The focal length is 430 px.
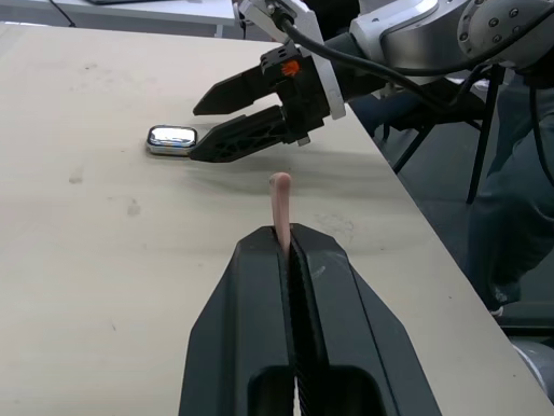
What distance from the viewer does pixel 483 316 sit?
24.8 centimetres

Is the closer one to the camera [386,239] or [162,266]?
[162,266]

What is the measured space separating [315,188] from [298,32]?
0.370 ft

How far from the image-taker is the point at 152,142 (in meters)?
0.32

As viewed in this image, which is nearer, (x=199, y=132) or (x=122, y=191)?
(x=122, y=191)

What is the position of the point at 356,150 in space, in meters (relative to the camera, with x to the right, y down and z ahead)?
(0.069, -0.051, 0.378)

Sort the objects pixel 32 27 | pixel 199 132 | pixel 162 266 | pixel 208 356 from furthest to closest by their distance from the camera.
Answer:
pixel 32 27
pixel 199 132
pixel 162 266
pixel 208 356

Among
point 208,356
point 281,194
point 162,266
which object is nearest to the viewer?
point 208,356

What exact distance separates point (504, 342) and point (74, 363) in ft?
0.71

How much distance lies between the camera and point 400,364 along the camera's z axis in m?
0.06

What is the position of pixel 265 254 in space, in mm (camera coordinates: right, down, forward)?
(-2, 9, 80)

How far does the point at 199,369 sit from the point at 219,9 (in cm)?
93.1

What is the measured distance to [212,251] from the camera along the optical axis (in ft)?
0.82

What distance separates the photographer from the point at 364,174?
1.143 feet

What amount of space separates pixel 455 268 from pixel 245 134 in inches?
6.57

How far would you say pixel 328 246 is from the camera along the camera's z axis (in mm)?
83

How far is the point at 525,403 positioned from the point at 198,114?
0.30m

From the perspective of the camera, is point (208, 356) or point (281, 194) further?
point (281, 194)

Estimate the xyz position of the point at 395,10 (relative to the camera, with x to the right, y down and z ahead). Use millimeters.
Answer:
(84, -141, 301)

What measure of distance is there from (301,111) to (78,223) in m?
0.17

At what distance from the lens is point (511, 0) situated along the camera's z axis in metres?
0.27

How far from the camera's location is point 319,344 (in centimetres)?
6.5

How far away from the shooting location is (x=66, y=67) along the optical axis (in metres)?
0.44
